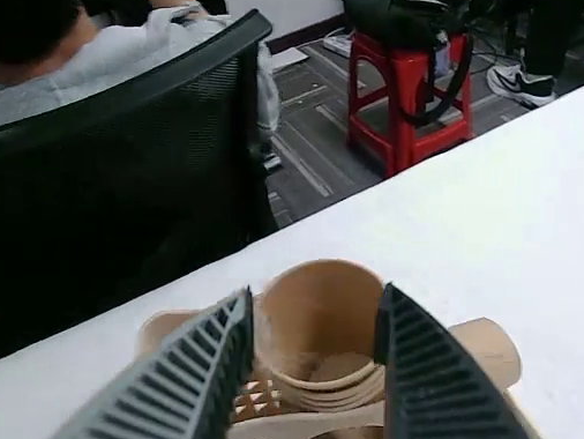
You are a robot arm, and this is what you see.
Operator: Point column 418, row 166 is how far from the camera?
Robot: 618 mm
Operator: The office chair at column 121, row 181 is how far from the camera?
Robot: 619 mm
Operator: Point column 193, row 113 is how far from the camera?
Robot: 616 mm
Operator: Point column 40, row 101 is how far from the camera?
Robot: 516 mm
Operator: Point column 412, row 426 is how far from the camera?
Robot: 86 mm
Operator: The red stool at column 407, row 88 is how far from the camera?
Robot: 1561 mm
